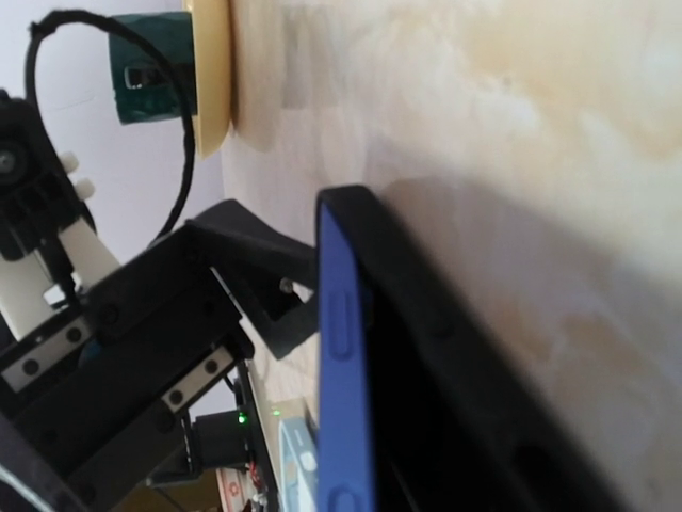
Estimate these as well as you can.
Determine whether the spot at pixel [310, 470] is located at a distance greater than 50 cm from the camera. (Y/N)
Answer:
N
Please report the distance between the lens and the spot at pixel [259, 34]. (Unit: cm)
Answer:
Relative to the camera, the spot at pixel [259, 34] sits at a depth of 27.2 cm.
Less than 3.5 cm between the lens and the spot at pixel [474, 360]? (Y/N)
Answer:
N
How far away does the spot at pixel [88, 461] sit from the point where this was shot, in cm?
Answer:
The spot at pixel [88, 461] is at a depth of 17.5 cm.
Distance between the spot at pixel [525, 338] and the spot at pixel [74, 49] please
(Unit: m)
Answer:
The distance of the spot at pixel [525, 338] from the spot at pixel [74, 49] is about 0.609 m.
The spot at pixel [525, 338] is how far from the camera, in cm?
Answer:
Along the camera's viewing axis, the spot at pixel [525, 338] is 8.2 cm out.
